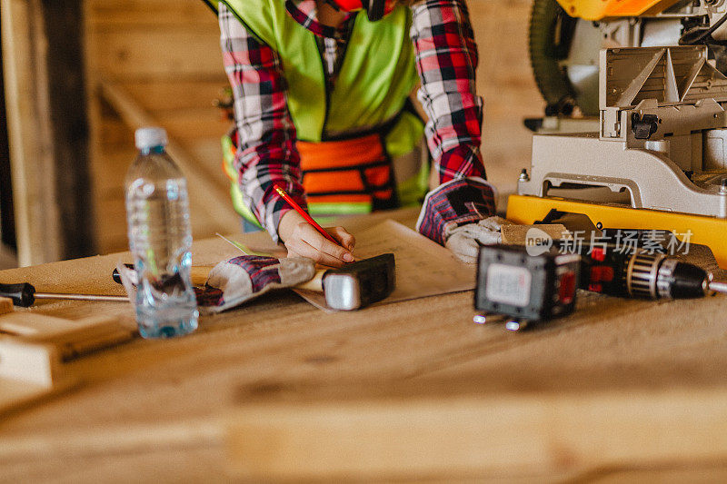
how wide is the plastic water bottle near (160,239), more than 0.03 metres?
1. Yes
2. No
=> 1
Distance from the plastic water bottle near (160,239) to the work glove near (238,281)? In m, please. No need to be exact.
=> 0.1 metres
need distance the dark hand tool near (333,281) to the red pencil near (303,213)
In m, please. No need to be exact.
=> 0.2 metres
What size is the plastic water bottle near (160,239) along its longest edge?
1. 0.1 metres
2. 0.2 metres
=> 2
